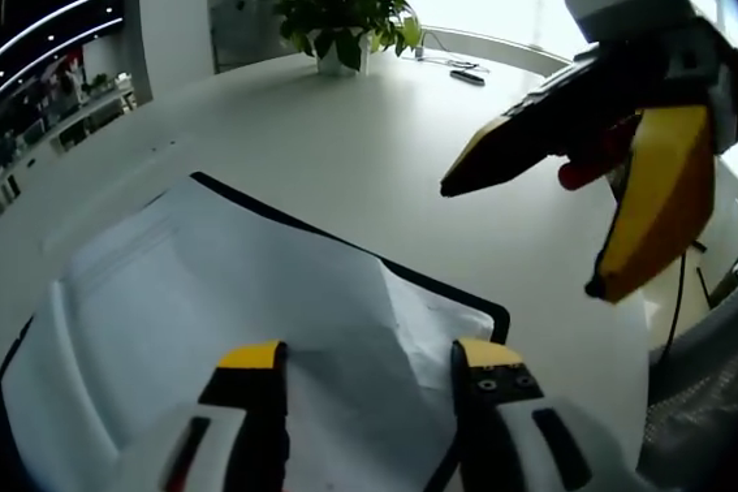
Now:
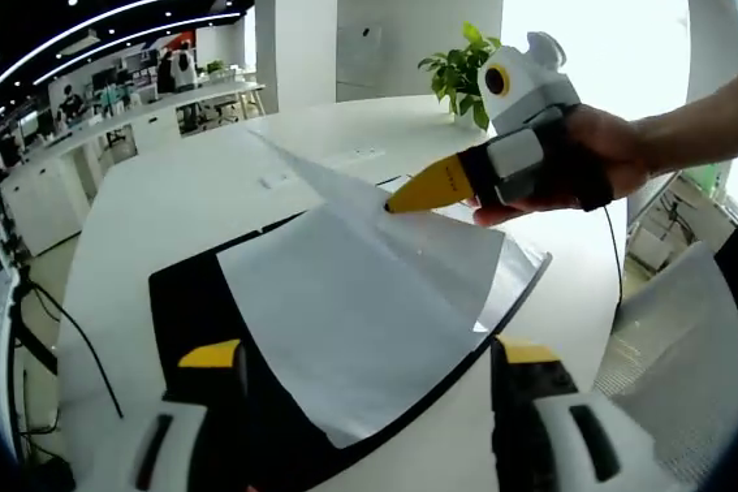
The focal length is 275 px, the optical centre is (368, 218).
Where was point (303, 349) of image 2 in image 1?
out of view
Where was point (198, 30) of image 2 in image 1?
[84, 46]
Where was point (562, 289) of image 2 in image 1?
hidden
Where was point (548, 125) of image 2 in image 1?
moved
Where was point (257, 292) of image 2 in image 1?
out of view
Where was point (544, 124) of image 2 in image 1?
moved
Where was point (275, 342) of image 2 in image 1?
out of view
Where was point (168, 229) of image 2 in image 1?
out of view
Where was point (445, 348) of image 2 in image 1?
out of view
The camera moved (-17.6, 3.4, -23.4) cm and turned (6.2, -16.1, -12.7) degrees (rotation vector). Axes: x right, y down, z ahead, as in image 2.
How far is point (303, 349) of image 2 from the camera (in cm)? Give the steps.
In image 1: out of view, so can't triangulate
Depth by eye ≈ 23.0 cm
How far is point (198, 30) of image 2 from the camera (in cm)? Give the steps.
In image 1: (84, 46)
Lens distortion: too large to triangulate
Depth by eye ≈ 468.9 cm
